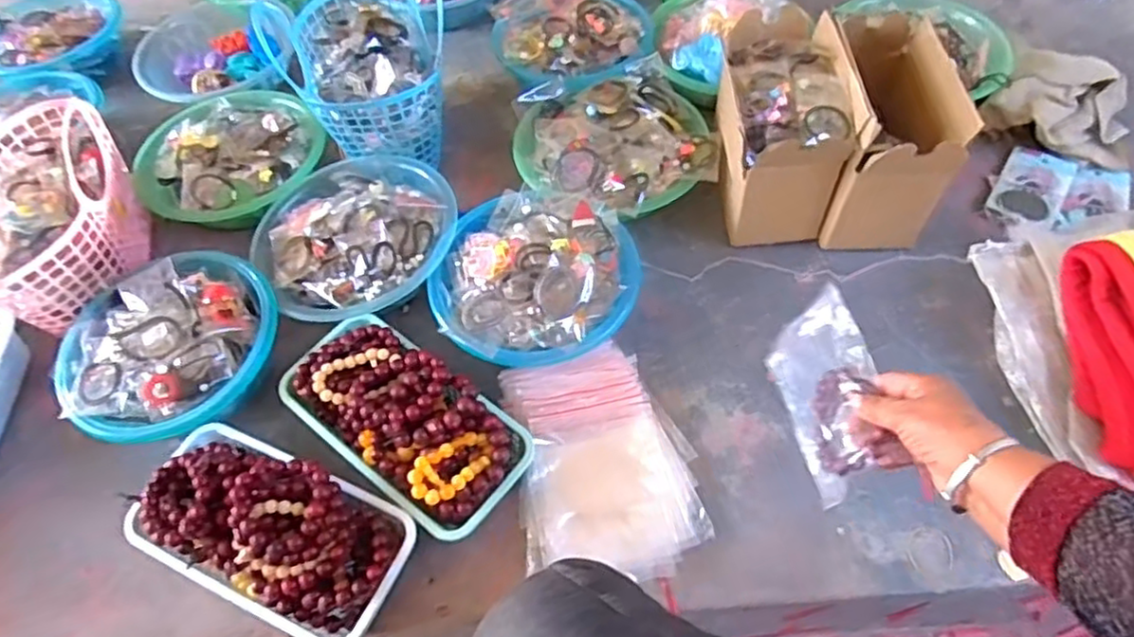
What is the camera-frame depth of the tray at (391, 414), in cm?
66.1
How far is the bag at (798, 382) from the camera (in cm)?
58.1
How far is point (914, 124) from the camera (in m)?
0.74
